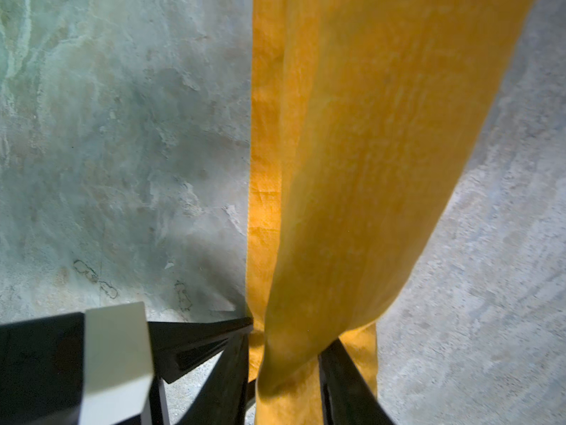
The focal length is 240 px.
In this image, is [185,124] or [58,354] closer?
[58,354]

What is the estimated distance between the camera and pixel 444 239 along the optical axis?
149 millimetres

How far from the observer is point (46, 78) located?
18.7 centimetres

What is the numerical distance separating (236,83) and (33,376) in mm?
156

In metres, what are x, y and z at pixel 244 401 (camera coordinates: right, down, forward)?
(-0.013, 0.057, 0.078)

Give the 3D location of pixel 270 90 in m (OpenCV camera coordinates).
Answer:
(-0.008, -0.070, 0.144)

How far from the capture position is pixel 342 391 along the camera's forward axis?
67 millimetres

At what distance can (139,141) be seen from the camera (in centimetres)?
18.1

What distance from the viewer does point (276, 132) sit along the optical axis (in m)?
0.150

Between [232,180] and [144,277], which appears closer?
[232,180]

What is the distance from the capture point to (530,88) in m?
0.122

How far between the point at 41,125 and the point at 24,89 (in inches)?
1.17

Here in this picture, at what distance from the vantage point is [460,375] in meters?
0.172

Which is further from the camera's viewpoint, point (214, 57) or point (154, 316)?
point (154, 316)

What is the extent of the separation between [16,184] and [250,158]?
0.834 feet

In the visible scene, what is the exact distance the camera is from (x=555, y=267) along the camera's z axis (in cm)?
14.1

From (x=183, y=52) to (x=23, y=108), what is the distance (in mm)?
169
